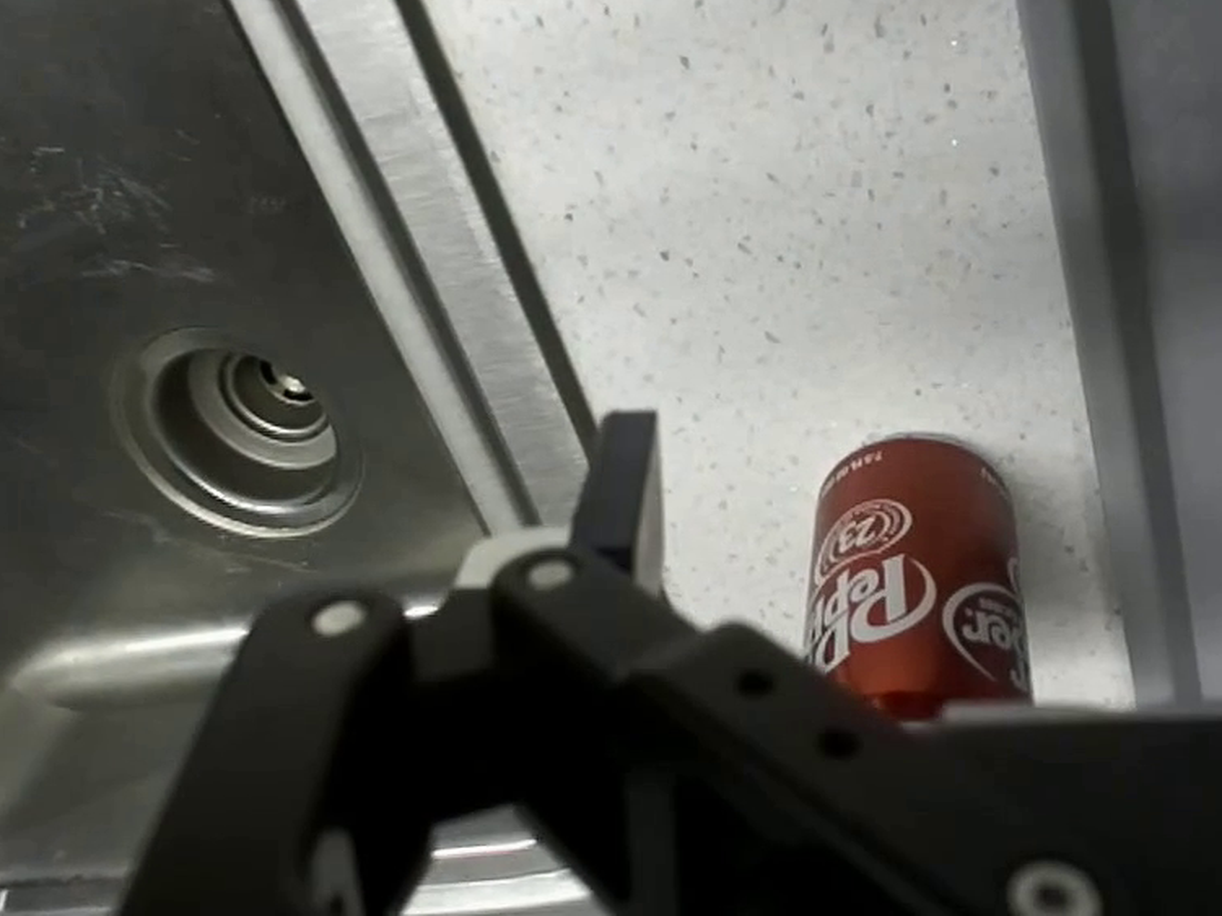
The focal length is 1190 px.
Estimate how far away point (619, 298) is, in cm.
32.7
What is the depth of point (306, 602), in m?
0.109
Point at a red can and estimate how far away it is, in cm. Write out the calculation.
Pixel: (916, 557)
Edge pixels: (808, 588), (1017, 566)
Apparent span = sqrt((1017 - 808)^2 + (588 - 566)^2) = 210 px
True span ≈ 5.3 cm
Distance from the camera = focal length * true span / apparent span = 1190 * 5.3 / 210 = 30.0 cm
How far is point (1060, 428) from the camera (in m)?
0.333
